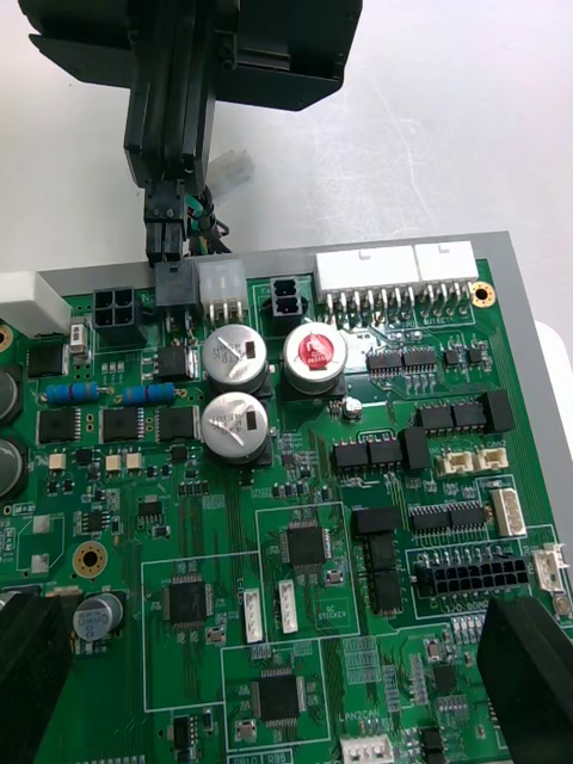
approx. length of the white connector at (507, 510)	0.5 inches
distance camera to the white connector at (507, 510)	5.1 inches
